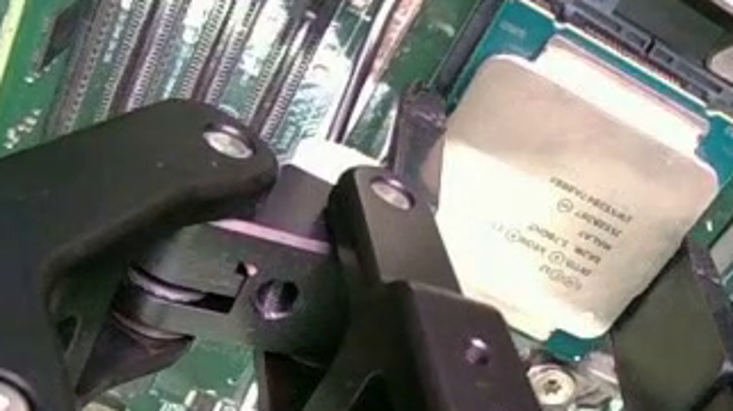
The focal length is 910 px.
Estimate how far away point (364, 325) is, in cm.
9.3
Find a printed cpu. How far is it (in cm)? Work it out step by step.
Pixel: (576, 218)
Edge pixels: (448, 129), (667, 257)
Size in pixels = sqrt((667 - 448)**2 + (257 - 129)**2) = 254 px
Actual size ~ 4.3 cm
Distance from the camera = focal length * actual size / size in pixels = 910 * 4.3 / 254 = 15.4 cm
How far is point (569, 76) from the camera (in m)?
0.136
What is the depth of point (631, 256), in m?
0.152
